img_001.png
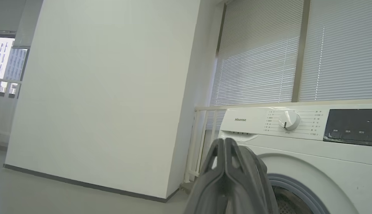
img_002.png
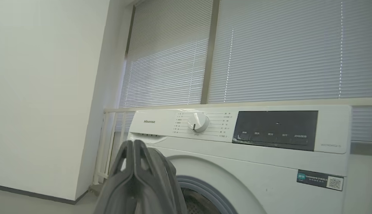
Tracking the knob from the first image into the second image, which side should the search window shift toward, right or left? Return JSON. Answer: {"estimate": "left"}
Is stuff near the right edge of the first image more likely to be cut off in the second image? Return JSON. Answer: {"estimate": "no"}
